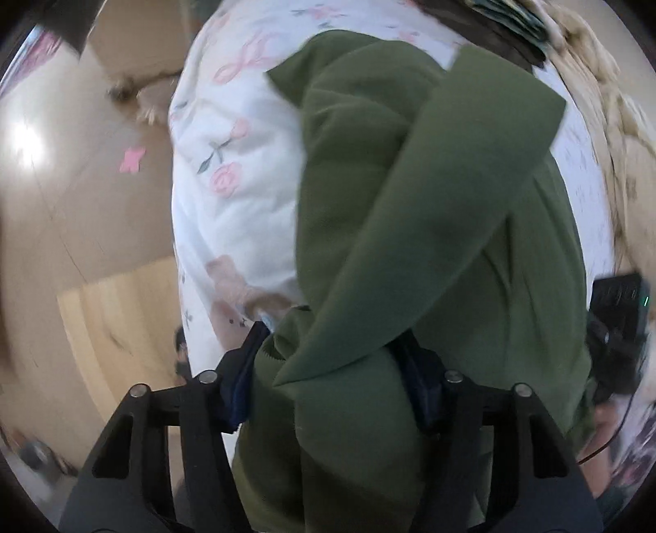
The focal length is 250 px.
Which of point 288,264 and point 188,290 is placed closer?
point 288,264

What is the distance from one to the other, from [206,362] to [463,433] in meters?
0.14

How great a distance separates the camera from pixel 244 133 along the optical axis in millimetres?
112

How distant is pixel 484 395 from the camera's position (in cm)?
6.2

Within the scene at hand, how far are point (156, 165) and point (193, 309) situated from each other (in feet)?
1.80

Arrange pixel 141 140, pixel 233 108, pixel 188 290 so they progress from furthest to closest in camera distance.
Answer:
pixel 141 140
pixel 188 290
pixel 233 108

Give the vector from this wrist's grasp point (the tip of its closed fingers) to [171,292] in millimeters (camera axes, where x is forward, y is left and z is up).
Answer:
(252, 279, -14)

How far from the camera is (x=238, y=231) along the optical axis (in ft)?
0.36

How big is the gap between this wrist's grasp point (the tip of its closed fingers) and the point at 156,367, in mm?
433

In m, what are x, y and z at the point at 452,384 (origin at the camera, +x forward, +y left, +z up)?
(0.065, -0.038, -0.037)

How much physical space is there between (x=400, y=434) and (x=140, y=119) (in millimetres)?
765

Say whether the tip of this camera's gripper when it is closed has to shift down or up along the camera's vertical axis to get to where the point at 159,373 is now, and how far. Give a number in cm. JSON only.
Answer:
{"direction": "down", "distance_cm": 17.1}

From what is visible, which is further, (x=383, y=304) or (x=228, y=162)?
(x=228, y=162)

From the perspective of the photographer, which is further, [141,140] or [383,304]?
[141,140]

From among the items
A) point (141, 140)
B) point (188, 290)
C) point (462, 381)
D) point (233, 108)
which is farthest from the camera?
point (141, 140)

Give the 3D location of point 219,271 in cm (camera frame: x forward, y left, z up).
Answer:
(11.2, 5.2, -0.3)

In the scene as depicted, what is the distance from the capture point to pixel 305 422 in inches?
2.51

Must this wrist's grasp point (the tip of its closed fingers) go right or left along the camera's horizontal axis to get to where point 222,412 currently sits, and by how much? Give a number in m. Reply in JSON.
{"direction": "left", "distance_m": 0.033}

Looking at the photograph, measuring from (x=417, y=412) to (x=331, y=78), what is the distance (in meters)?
0.13

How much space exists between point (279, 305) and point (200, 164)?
8.7cm

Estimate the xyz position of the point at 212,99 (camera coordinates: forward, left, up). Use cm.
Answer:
(11.3, 6.8, 9.6)

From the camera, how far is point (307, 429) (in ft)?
0.20

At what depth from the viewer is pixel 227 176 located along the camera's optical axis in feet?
0.36

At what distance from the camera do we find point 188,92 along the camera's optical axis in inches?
4.94

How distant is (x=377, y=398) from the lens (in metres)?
0.07

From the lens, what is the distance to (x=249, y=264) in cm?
11.2

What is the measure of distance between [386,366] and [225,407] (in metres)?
0.05
